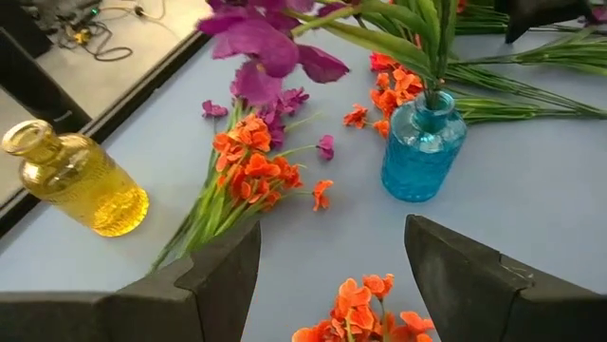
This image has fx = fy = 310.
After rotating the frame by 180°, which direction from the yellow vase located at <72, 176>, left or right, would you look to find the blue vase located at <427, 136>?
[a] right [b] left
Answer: [b] left
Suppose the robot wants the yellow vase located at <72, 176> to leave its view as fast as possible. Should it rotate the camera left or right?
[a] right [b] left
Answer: [a] right
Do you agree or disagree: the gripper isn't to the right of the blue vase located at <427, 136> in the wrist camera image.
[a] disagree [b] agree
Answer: [b] agree
